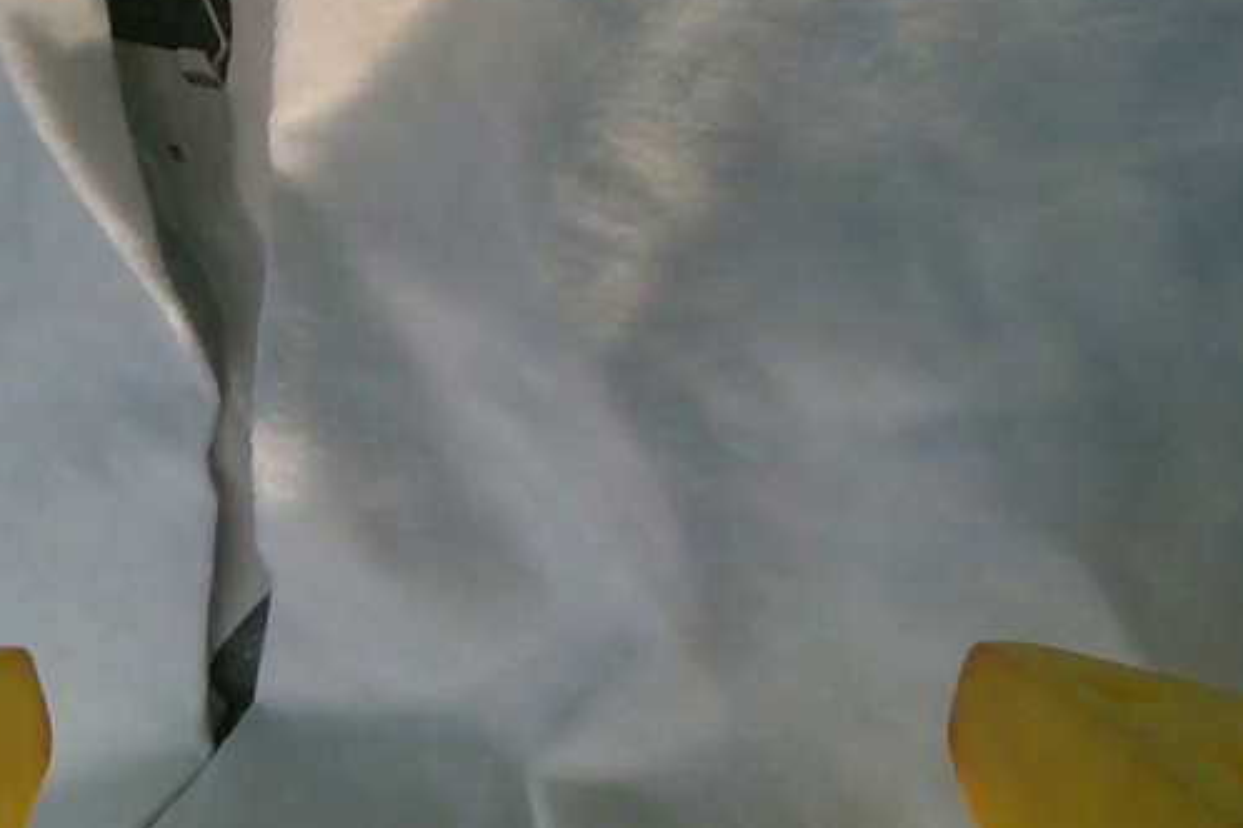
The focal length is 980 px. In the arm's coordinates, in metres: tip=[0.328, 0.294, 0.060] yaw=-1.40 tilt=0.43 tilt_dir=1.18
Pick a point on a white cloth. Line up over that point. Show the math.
White cloth: pixel (769, 323)
Going straight down, the gripper lands at: (615, 512)
Offset right in the image ≈ 0.019 m
Offset up in the image ≈ 0.028 m
Image right, in the arm's axes = (cos(yaw), sin(yaw)) = (cos(-1.40), sin(-1.40)) = (0.170, -0.985)
Image up, in the arm's axes = (-sin(yaw), cos(yaw)) = (0.985, 0.170)
Move = offset right × image right + offset up × image up = 0.019 × (0.170, -0.985) + 0.028 × (0.985, 0.170) = (0.031, -0.014) m
Goal = tip + move = (0.328, 0.294) + (0.031, -0.014) = (0.359, 0.280) m
Length of the move = √(0.031² + (-0.014)²) = 0.034 m
Lined up to begin with (within 0.02 m)? 0.034 ≥ 0.02, so no
